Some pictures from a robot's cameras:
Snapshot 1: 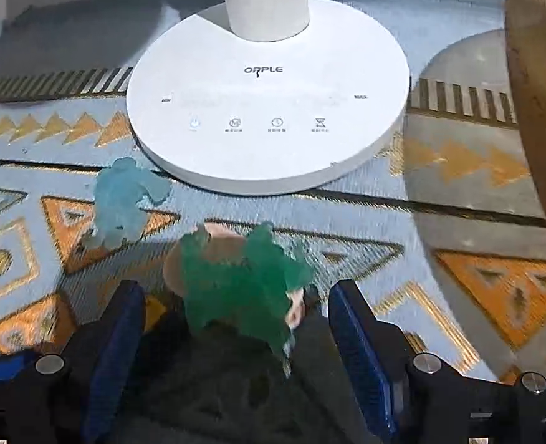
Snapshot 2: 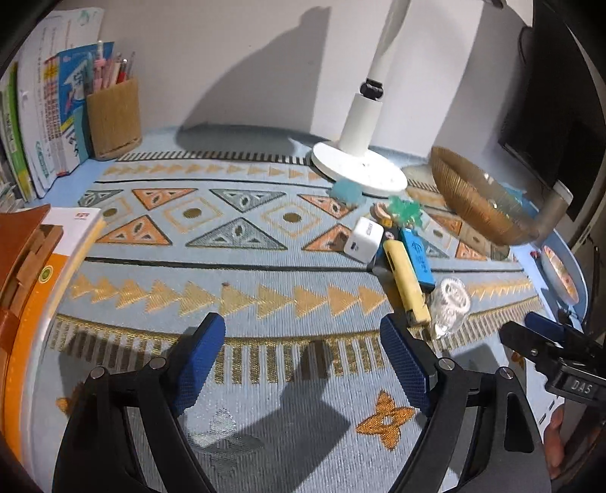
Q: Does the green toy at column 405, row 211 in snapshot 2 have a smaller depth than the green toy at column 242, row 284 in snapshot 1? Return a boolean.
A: False
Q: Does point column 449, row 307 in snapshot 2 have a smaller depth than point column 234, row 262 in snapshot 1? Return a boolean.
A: False
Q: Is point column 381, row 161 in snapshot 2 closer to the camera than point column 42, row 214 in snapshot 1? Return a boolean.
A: False
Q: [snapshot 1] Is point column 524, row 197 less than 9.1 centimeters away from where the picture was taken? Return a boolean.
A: False
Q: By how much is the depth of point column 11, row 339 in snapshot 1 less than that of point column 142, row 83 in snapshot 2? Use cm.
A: 10.9 centimeters.
